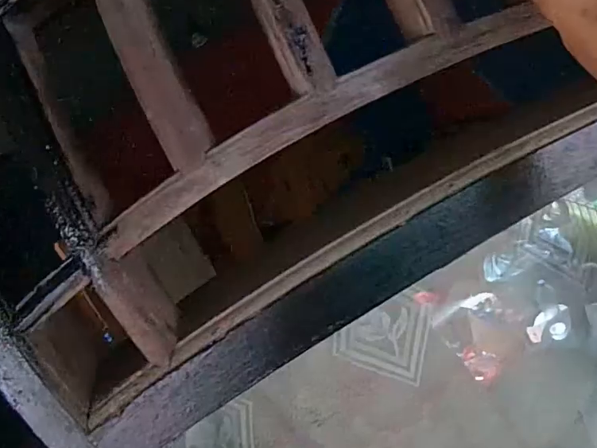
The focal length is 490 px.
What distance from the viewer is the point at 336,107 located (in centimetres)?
25.2

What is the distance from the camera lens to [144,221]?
25.5 centimetres

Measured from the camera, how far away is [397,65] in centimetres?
24.8

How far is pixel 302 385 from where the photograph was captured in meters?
0.387

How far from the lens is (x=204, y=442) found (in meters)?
0.367

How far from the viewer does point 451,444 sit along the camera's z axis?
413mm

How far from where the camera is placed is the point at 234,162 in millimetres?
255
